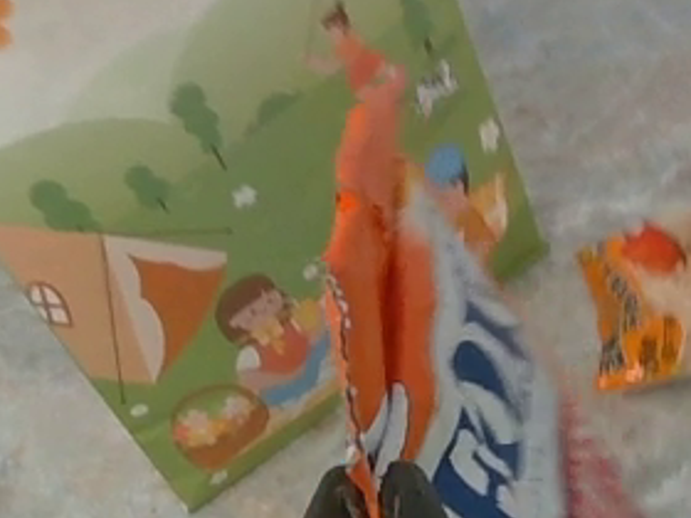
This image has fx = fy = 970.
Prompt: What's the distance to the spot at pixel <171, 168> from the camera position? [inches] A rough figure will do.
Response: 13 in

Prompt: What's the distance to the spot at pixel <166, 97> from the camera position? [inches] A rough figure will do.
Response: 13 in

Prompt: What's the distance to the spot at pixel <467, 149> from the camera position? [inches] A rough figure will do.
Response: 16 in

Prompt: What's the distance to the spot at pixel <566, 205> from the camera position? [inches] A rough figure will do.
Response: 19 in

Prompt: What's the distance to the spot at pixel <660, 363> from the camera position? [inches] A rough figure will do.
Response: 15 in

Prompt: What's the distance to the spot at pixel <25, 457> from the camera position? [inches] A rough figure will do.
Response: 20 in

